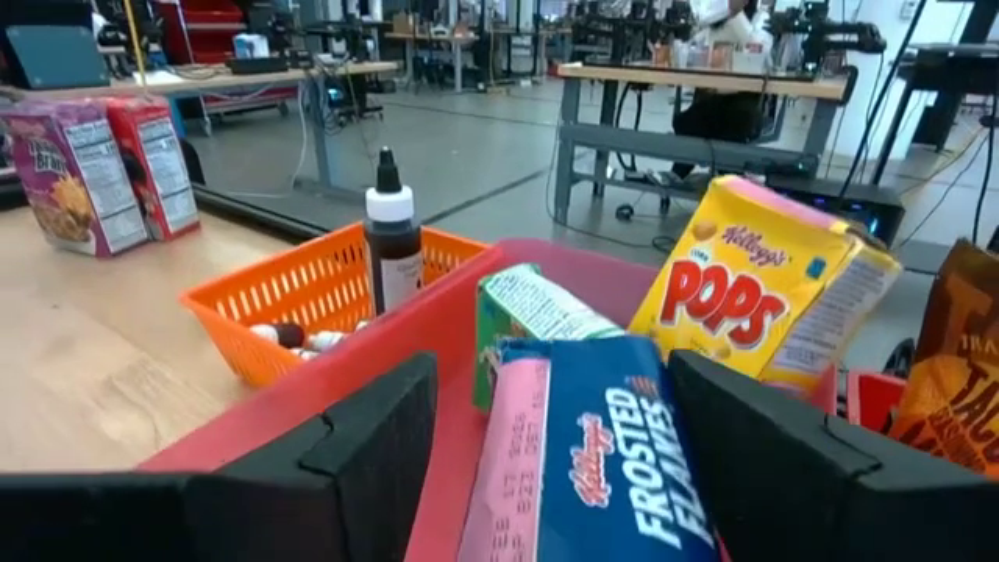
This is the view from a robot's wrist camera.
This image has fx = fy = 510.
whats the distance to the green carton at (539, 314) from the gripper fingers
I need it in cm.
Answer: 10.3
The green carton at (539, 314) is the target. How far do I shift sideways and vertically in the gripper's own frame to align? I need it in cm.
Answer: right 0.5 and down 3.0
